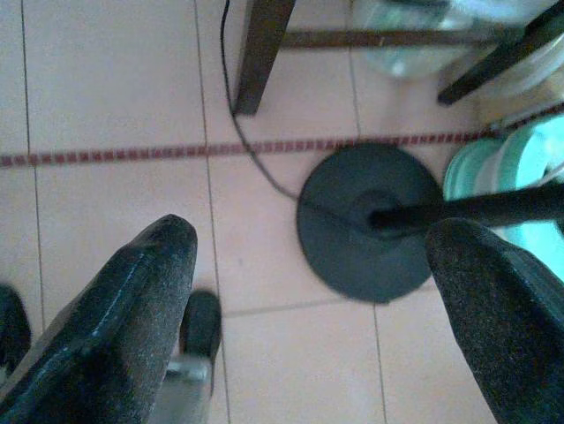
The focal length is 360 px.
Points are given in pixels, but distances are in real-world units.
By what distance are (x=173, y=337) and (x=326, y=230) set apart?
24.30 inches

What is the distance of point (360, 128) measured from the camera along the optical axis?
0.733 metres

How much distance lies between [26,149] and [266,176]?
418 mm

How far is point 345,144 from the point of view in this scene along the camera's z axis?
0.721 metres

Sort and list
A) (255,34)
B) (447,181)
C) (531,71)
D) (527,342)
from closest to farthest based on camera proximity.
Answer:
(527,342), (255,34), (531,71), (447,181)

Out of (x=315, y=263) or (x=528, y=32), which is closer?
(x=528, y=32)

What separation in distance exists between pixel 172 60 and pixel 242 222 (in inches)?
12.80

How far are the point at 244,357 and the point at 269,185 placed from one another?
1.074 ft

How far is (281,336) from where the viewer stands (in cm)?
68.3

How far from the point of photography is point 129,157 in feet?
2.116

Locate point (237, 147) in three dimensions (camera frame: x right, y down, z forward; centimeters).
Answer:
(-8.4, -12.2, 68.3)

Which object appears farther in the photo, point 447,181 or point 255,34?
point 447,181

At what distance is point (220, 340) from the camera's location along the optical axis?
64.6 cm

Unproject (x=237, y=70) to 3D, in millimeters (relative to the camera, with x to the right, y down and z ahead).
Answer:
(-84, -271, 682)

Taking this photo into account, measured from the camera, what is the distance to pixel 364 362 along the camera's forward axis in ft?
2.324

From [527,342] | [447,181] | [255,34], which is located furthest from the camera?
[447,181]

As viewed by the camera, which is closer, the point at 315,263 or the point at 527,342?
the point at 527,342

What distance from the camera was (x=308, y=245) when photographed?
2.251 ft

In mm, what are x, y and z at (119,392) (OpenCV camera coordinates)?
(-28, 31, 61)

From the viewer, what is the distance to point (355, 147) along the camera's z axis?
71.4cm

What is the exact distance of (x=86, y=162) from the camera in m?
0.632

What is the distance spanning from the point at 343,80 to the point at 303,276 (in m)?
0.404

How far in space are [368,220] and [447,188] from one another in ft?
0.630
